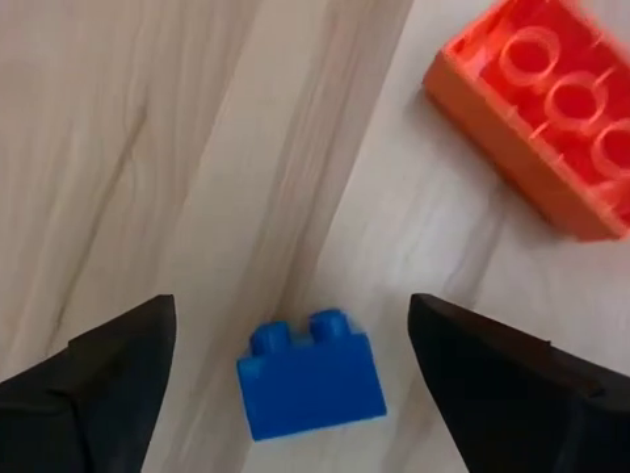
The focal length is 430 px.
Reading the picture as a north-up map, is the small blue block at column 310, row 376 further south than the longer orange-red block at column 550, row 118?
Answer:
yes
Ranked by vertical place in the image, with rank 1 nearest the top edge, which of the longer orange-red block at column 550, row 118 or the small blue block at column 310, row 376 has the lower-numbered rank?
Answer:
the longer orange-red block
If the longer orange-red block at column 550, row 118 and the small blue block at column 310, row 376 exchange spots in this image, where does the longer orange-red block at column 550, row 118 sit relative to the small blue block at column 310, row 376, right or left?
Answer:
left
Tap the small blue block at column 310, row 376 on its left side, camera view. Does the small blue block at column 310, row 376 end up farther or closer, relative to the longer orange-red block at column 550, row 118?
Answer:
closer
